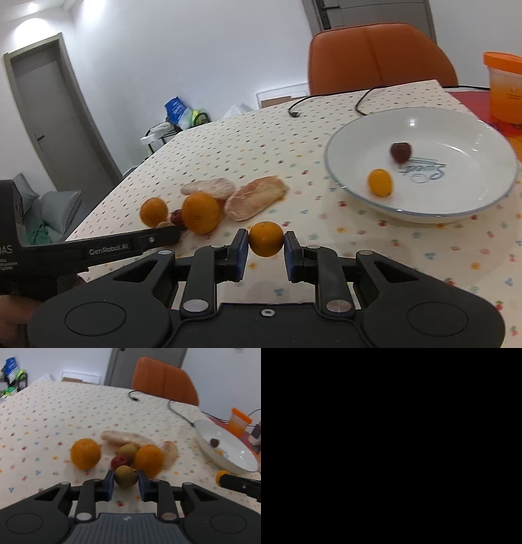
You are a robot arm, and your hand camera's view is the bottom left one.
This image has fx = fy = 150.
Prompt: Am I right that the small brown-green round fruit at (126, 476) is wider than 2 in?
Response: no

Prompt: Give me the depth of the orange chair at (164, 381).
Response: The depth is 0.729 m.

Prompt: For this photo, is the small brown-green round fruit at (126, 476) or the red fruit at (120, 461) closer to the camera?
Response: The small brown-green round fruit is closer to the camera.

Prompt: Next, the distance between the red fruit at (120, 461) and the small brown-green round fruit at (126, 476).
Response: It's about 0.042 m.

